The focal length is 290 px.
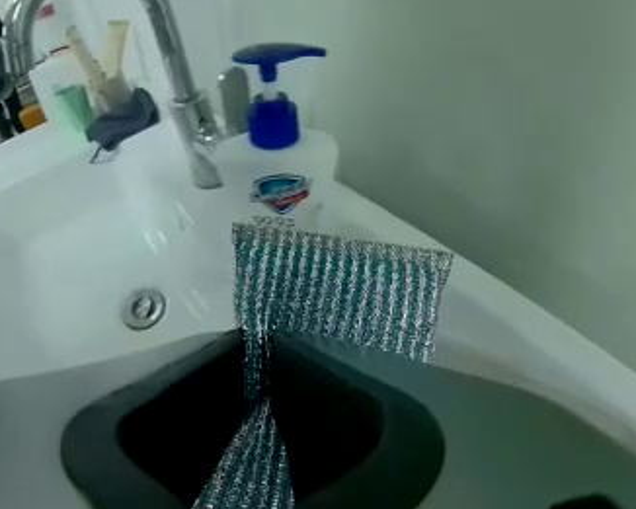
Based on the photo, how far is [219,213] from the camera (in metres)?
0.306

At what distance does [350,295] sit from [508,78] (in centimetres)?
23.6

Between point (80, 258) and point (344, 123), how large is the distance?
1.532 feet

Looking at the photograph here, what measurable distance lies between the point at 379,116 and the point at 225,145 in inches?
8.93

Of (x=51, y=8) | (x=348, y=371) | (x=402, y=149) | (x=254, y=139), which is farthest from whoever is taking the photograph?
(x=51, y=8)

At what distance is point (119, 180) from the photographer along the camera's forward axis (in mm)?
446

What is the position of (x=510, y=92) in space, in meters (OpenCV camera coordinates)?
(0.173, -0.130, 0.216)

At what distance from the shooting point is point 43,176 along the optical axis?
0.376 m

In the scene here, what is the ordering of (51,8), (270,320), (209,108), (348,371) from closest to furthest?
(348,371), (270,320), (209,108), (51,8)

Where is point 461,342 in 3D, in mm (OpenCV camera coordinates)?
(96, 60, 197)

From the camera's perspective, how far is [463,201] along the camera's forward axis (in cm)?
31.3

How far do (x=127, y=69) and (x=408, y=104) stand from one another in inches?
23.09

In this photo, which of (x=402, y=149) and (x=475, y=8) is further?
(x=402, y=149)

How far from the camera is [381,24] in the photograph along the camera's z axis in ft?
0.830

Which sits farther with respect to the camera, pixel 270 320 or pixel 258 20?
pixel 258 20

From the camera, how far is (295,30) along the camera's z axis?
32.8cm

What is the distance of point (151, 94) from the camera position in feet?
1.498

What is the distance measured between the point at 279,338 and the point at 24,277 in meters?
0.521

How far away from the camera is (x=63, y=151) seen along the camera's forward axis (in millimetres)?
407

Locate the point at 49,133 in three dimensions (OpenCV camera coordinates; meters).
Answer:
(-0.573, -0.239, 0.437)

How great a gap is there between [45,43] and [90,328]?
1488 millimetres

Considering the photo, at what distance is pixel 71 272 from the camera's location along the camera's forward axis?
38.0 cm

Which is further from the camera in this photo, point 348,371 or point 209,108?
point 209,108
